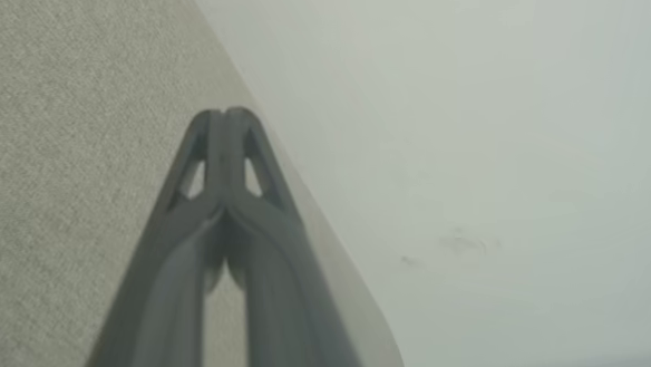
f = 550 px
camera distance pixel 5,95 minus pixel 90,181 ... -4 centimetres
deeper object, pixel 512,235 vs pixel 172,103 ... Pixel 512,235
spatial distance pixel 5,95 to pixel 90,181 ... 5 centimetres
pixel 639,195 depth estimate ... 89 centimetres
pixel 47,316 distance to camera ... 20 centimetres
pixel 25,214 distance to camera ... 19 centimetres
